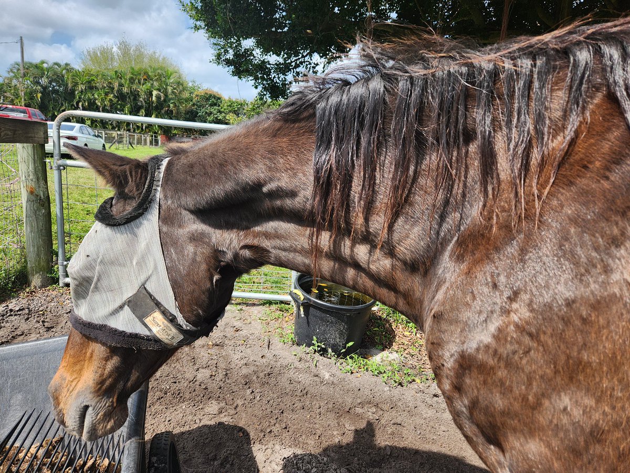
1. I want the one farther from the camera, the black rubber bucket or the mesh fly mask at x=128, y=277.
The black rubber bucket
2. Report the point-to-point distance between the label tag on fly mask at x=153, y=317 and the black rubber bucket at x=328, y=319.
About 53.3 inches
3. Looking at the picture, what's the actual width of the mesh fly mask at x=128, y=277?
About 11.9 inches
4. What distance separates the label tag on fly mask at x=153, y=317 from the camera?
About 34.1 inches
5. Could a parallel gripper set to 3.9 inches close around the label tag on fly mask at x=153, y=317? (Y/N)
Y
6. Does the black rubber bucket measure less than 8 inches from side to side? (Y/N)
N
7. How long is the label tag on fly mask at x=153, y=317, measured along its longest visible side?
About 5.1 inches
